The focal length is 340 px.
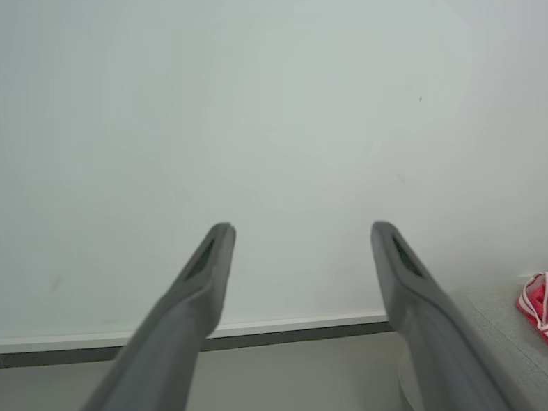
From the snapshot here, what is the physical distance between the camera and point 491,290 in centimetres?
53.7

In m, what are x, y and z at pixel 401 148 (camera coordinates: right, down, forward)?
(0.250, -0.113, 0.653)

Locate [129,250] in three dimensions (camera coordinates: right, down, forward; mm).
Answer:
(-246, 77, 598)

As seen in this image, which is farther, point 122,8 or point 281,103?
point 281,103

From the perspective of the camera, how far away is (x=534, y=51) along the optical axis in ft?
2.07

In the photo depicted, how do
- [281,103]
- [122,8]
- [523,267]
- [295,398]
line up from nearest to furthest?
[122,8], [281,103], [295,398], [523,267]

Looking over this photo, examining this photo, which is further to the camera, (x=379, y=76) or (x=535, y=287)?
(x=379, y=76)

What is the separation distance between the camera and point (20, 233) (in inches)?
21.21

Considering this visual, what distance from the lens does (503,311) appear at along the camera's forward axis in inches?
19.29

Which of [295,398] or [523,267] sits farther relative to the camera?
[523,267]

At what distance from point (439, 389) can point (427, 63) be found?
2.139ft

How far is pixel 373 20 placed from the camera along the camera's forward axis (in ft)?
1.75

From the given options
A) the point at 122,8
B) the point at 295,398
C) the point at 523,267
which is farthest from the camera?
the point at 523,267

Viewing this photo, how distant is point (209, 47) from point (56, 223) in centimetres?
35.9

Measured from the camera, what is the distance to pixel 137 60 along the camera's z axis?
1.570ft

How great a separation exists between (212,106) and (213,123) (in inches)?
1.01

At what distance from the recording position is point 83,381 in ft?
2.07

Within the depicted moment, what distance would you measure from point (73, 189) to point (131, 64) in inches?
8.24

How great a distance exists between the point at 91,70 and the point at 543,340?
2.353 ft

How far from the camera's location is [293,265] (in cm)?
71.0

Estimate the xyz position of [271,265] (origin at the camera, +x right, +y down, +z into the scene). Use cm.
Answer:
(-0.3, 12.1, 69.5)

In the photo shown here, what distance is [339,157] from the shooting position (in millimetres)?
627

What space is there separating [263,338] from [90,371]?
0.34 m
